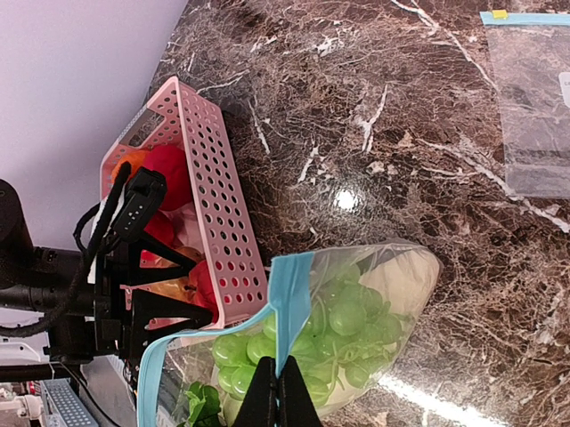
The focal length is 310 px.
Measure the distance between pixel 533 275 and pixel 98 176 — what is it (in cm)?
69.4

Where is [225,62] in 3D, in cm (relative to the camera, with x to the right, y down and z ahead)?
(-7.5, -22.1, 40.5)

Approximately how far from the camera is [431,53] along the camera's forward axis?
23.4 cm

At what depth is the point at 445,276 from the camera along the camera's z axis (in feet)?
0.687

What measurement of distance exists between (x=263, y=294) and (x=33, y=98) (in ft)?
1.777

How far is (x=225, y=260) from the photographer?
0.260 metres

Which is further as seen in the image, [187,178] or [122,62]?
[122,62]

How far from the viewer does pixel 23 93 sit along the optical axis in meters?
0.394

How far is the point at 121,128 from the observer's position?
0.566 m

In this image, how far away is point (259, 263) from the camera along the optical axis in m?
0.306

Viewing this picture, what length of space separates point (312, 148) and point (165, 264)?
19.9 centimetres

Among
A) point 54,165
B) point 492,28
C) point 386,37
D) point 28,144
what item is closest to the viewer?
point 492,28

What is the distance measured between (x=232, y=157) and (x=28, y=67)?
0.450 meters

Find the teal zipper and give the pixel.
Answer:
(290, 299)

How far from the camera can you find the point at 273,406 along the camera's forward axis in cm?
6.8

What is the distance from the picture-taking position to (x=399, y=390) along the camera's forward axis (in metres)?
0.212

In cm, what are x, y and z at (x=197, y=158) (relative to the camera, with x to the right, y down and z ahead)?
(-7.8, -5.4, 28.8)

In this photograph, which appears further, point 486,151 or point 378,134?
point 378,134
